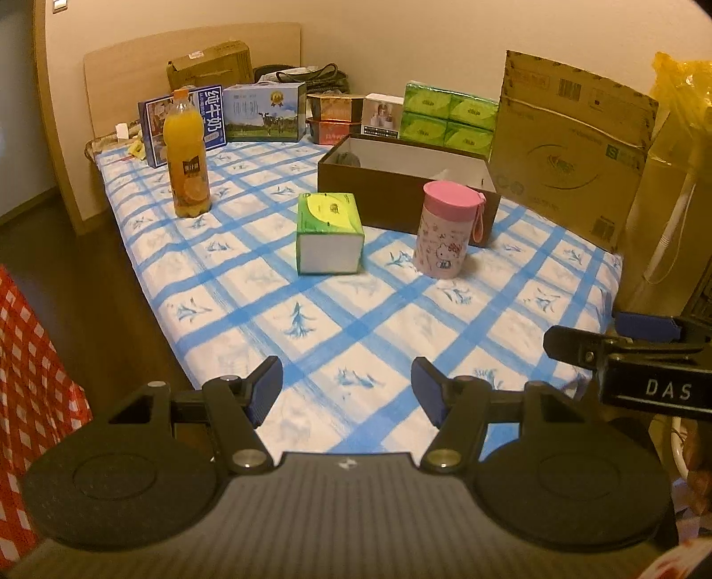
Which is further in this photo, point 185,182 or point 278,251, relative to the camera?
point 185,182

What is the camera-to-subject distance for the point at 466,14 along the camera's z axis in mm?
1011

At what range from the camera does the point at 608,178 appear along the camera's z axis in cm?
56.1

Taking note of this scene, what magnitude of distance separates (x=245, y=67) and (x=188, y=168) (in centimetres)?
124.4

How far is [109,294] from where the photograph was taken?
119.4cm

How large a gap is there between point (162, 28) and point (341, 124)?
1.255m

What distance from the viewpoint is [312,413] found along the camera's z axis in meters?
0.337

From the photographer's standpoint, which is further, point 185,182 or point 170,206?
point 170,206

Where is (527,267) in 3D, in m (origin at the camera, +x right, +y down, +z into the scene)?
(0.341, -0.028, 0.568)

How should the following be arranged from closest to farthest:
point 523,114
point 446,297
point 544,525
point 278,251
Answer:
point 544,525 < point 446,297 < point 278,251 < point 523,114

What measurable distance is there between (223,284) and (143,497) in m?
0.476

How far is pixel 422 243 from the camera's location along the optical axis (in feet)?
1.706

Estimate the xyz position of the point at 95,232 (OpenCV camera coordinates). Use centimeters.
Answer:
(-149.0, -29.1, 153.0)

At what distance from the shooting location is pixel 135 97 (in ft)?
4.064

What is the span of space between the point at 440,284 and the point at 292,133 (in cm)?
81.2

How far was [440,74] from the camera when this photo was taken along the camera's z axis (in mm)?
1270

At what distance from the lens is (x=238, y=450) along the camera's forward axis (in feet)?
0.198

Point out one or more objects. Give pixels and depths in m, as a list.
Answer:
- table [383, 312]: 0.464 m
